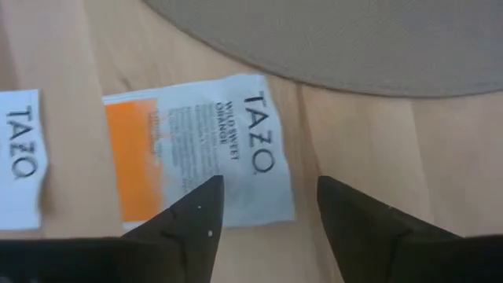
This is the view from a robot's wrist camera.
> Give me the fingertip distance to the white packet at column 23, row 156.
About 4.8 inches.
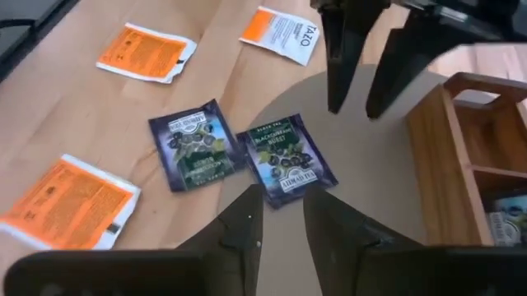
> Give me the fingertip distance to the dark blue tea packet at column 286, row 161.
About 4.9 inches.
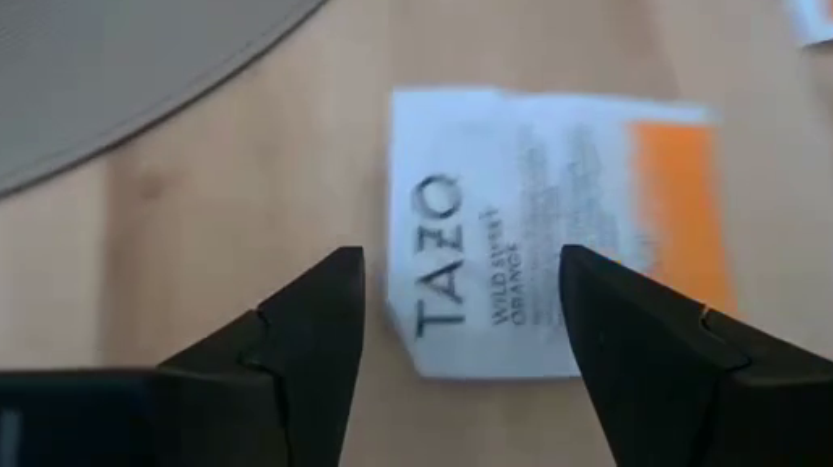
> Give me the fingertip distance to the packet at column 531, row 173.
About 1.2 inches.
